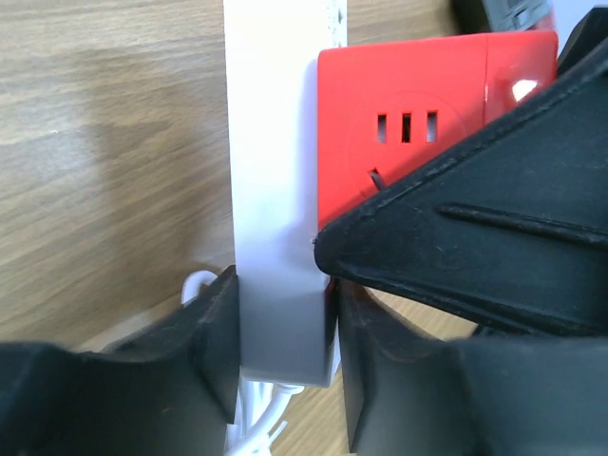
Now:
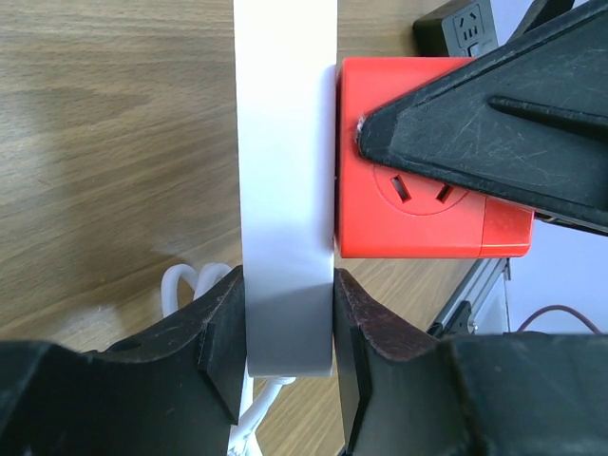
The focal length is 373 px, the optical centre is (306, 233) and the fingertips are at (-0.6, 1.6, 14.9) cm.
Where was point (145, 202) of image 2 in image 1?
[173, 229]
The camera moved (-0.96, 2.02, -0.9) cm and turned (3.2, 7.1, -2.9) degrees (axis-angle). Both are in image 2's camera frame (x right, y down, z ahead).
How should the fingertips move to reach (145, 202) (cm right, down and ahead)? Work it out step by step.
Match in image 1: (173, 229)
Lens distortion: small
Without the rotation = (173, 229) rotated by (-3.2, -7.1, 2.9) degrees = (118, 242)
Parallax in y = 242 − 202 = 40 px
Pixels from centre = 242 − 233 = 9 px
Depth = (focal length × move down − pixels from centre × move ahead) / parallax = (373 × 2.02 − 9 × (-0.9)) / 40 = (753.46 − (-8.1)) / 40 = 761.56 / 40 = 19.0 cm
Right of the camera = (x − centre x) × depth / focal length = (145 − 306) × 19.0 / 373 = -8.2 cm
Down from the camera = (y − centre y) × depth / focal length = (202 − 233) × 19.0 / 373 = -1.6 cm
From the fingertips = (right, down, depth) − fingertips = (-8.2, -1.6, 19.0) − (-0.6, 1.6, 14.9) = (-7.6, -3.2, 4.1) cm
Between the fingers? no
